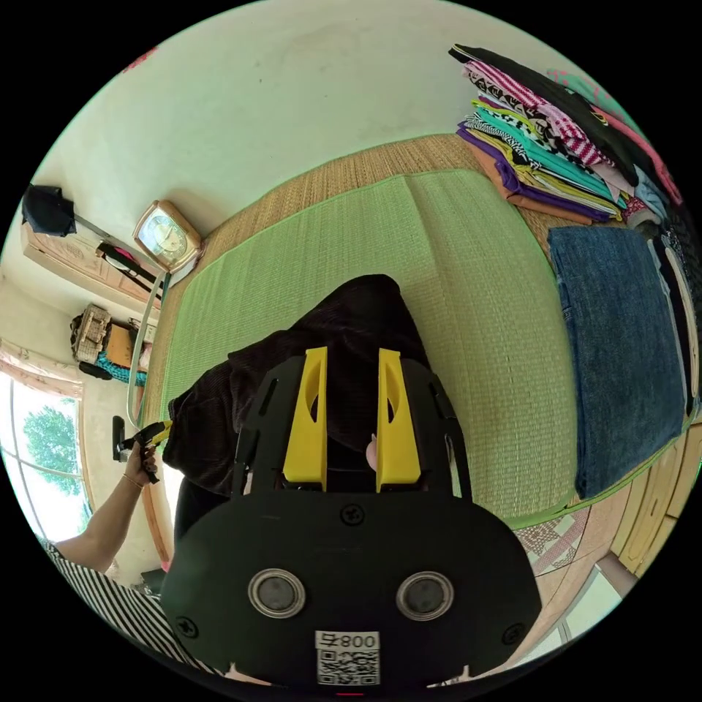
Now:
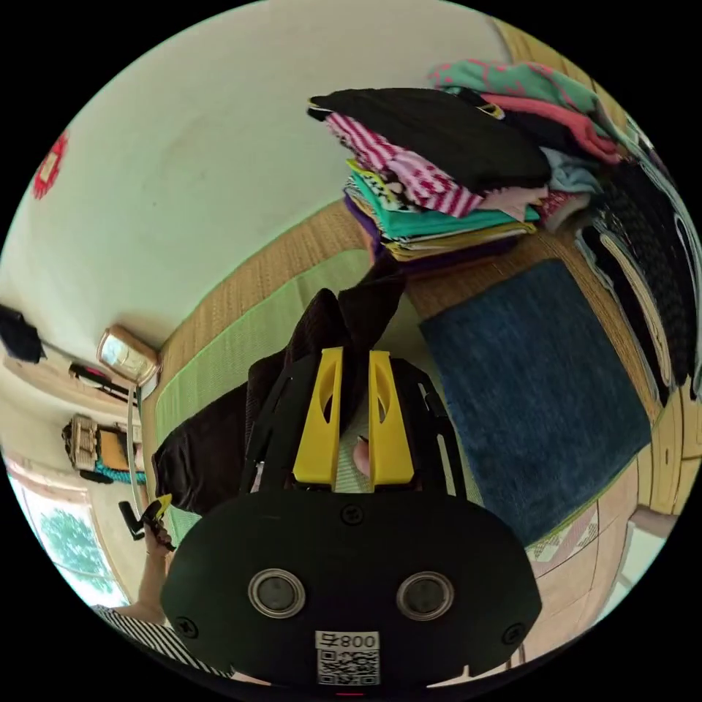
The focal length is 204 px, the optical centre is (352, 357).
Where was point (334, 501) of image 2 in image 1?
on the gripper
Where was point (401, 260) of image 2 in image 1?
[524, 182]
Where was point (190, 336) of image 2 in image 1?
[250, 220]
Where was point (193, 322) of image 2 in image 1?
[257, 208]
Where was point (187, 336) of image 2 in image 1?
[246, 221]
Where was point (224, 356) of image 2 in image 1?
[294, 233]
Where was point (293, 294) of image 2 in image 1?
[397, 187]
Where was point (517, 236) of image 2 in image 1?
[608, 215]
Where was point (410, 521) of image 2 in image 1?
on the gripper
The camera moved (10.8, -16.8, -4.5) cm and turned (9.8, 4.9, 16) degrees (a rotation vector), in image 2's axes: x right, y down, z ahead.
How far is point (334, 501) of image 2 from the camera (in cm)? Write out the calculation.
In image 1: it moves with the camera, so can't triangulate
Depth ≈ 4.8 cm
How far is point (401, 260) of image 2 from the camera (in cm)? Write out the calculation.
In image 1: (524, 182)
Lens distortion: too large to triangulate
Depth ≈ 31.3 cm
